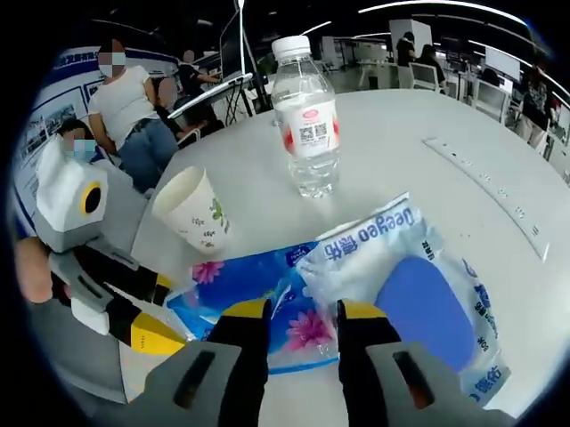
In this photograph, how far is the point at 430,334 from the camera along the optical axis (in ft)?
0.292

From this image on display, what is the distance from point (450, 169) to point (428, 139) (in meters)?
0.101

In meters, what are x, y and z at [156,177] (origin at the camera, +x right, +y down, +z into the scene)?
(-0.829, -0.237, 0.838)

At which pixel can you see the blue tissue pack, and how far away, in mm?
[242, 283], 144 mm

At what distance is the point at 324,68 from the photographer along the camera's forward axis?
374.9 centimetres

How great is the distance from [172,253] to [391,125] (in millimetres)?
451

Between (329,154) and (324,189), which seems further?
(324,189)

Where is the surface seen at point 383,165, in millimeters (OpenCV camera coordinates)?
(118, -75, 239)

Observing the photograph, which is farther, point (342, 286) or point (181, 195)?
point (181, 195)

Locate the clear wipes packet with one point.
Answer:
(409,289)

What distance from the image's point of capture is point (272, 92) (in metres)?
0.143

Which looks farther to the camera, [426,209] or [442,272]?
[426,209]

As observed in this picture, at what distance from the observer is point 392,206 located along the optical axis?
0.155 metres

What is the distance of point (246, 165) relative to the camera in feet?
1.022

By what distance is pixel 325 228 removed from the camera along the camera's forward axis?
18.8 cm

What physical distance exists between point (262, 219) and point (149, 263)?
0.189m

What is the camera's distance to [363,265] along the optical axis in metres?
0.142

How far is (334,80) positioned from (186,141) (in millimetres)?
4125

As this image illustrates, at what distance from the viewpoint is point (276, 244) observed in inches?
7.35
